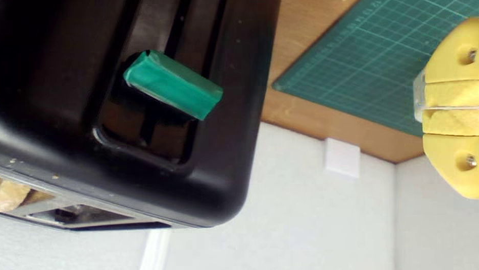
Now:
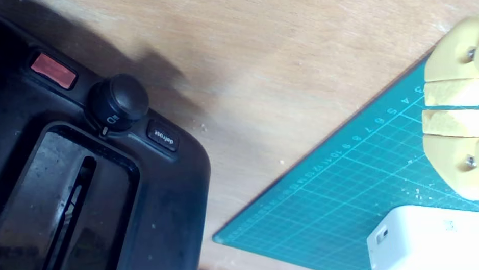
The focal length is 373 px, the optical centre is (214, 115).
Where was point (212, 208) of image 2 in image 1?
[275, 54]
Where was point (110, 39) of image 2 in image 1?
out of view
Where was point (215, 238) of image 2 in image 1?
[274, 85]
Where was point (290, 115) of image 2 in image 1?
out of view
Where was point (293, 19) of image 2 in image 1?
out of view
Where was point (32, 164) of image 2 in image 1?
out of view
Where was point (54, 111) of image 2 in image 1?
out of view
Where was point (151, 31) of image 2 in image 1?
out of view
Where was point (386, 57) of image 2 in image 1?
out of view
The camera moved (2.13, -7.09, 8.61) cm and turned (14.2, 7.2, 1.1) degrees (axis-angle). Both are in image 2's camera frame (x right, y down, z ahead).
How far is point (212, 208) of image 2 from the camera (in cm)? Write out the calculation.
In image 1: (275, 54)
Lens distortion: small
With the camera's turn undone = (275, 54) rotated by (-14.2, -7.2, -1.1) degrees = (227, 147)
Parallax in y = 147 - 208 = -61 px
Pixels from centre = 147 - 115 = 32 px
Depth = (focal length * move down - pixels from centre * move ahead) / parallax = (373 * (-7.09) - 32 * 8.61) / (-61) = (-2644.57 - 275.52) / (-61) = -2920.09 / (-61) = 47.9 cm
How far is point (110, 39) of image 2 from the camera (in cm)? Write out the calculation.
In image 1: out of view, so can't triangulate
Estimated depth: about 28.9 cm
